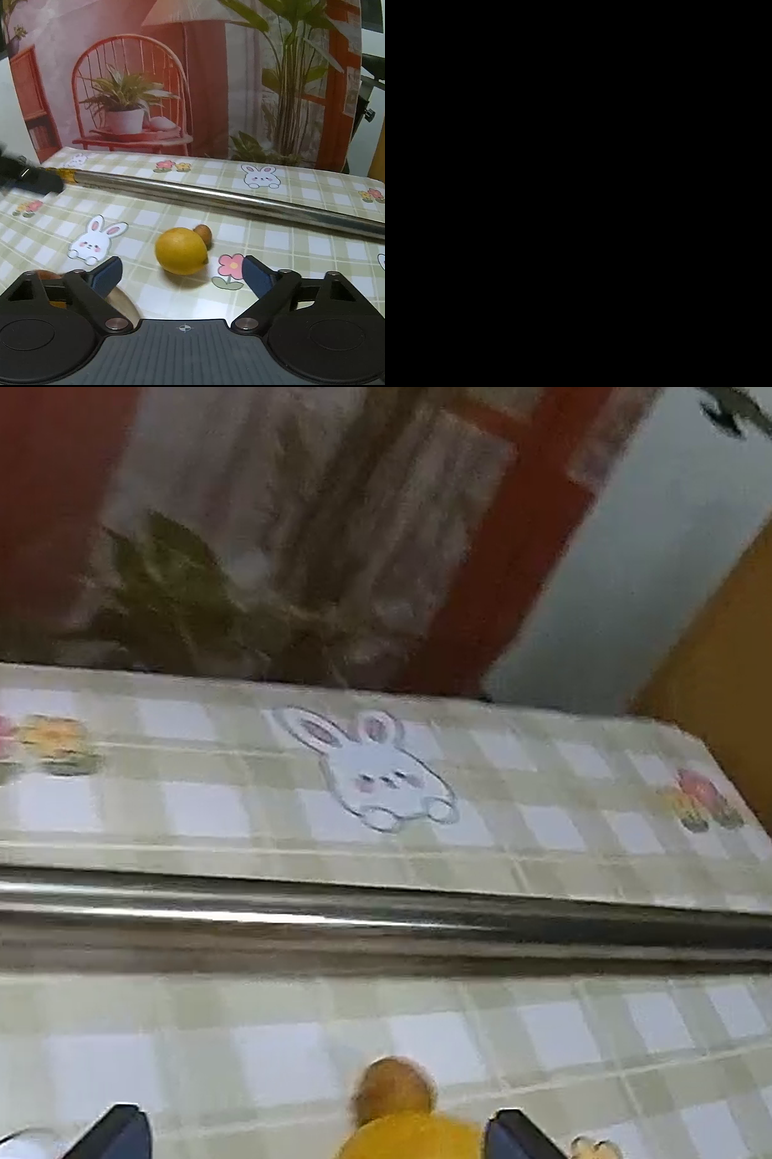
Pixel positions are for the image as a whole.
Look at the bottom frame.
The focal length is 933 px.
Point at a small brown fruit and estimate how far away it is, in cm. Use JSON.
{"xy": [392, 1088], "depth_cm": 28.5}
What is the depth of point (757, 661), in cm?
57.9
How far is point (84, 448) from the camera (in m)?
0.480
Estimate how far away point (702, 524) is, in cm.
95.3
